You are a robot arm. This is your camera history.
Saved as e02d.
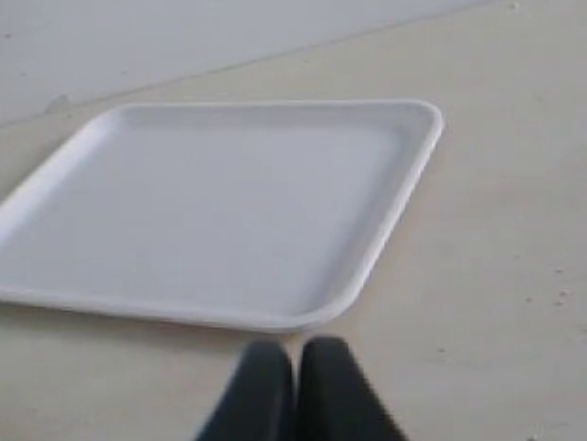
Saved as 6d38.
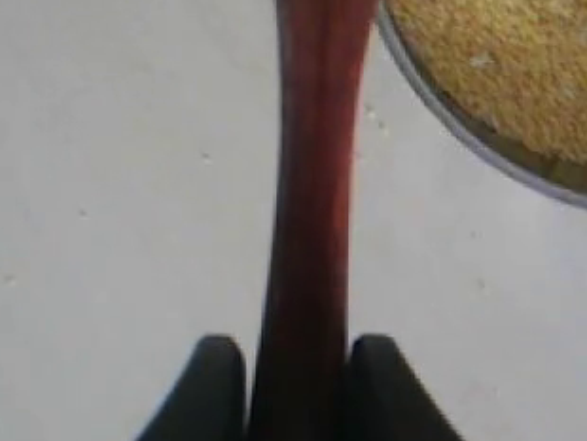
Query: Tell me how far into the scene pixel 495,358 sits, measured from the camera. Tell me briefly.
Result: Approximately 280 millimetres.
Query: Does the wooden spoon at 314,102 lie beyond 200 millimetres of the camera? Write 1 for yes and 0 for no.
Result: 0
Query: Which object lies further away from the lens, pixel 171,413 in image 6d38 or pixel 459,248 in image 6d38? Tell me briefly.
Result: Pixel 459,248 in image 6d38 is deeper.
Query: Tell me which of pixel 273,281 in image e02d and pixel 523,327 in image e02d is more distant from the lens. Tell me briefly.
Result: It's pixel 273,281 in image e02d.
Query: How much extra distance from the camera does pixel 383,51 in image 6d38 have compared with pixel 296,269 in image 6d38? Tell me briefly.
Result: 150 millimetres farther.
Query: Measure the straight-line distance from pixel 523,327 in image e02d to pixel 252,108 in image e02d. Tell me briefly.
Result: About 272 millimetres, straight-line.
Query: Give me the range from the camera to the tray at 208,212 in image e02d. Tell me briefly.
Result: Roughly 530 millimetres from the viewpoint.
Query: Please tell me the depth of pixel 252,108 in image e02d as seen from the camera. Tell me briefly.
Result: 608 millimetres from the camera.
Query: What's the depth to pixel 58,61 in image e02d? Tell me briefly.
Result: The depth is 685 millimetres.
